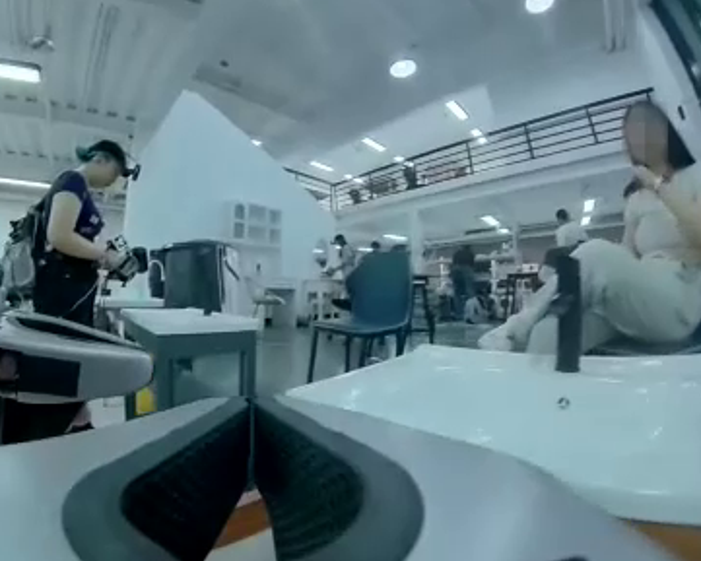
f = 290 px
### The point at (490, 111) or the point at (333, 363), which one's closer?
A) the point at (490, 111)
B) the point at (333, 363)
B)

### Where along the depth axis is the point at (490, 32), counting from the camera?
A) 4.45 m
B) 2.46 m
A)

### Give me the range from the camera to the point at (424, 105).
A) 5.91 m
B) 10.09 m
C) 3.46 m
A)

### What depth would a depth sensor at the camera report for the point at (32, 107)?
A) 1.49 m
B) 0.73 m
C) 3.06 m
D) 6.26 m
A)

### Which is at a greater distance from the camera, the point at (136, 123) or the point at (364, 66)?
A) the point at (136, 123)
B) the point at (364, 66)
B)

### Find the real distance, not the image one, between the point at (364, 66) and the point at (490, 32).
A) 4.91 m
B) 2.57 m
B)

